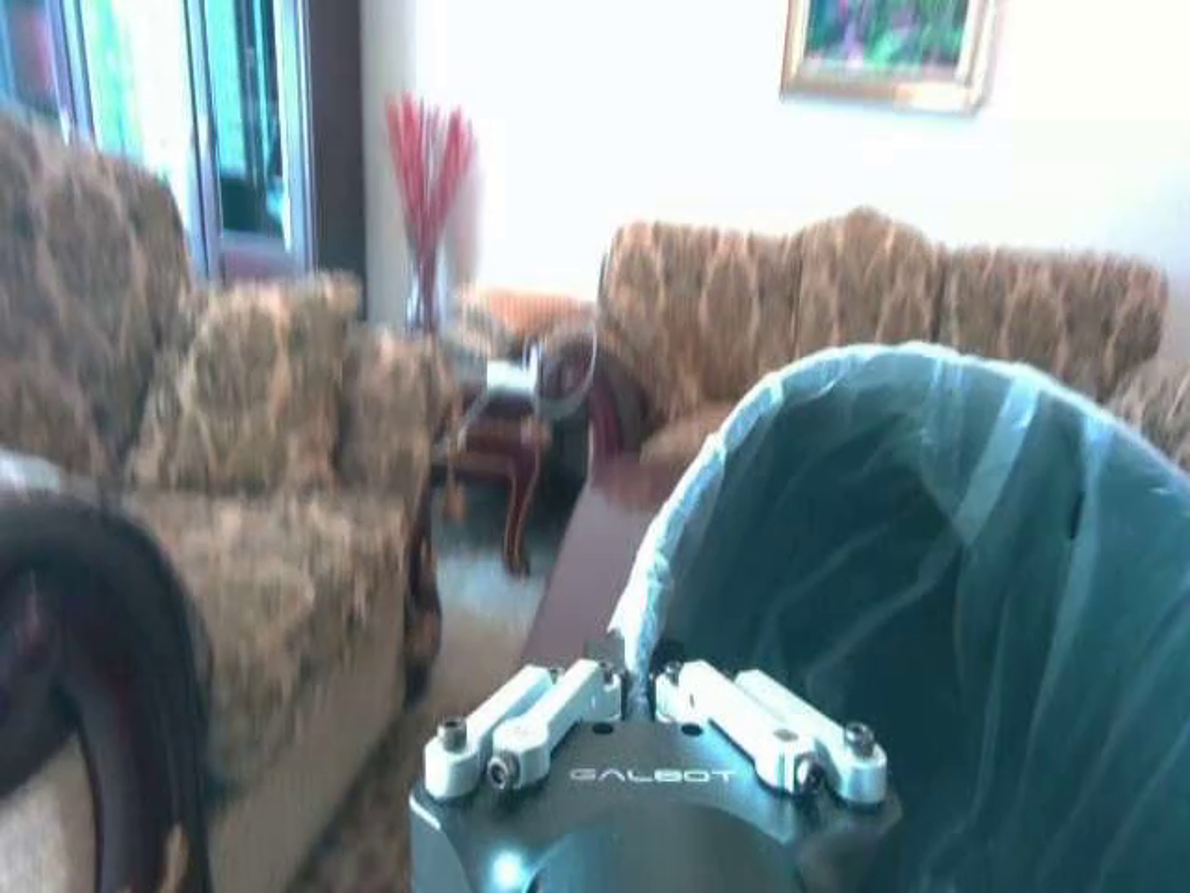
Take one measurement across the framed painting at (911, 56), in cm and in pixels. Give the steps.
True size ≈ 78.8 cm
Opposite edges: (785, 56), (990, 56)
Size in the image = 990 − 785 = 205 px
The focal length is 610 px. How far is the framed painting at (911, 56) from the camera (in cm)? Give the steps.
Distance = focal length × true size ÷ size in the image = 610 × 78.8 ÷ 205 = 234.5 cm
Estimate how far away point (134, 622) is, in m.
0.664
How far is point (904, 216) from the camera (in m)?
2.524
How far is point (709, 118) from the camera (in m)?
2.553
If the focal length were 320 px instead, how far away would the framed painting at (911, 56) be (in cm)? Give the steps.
Distance = focal length × true size ÷ size in the image = 320 × 78.8 ÷ 205 = 123.0 cm
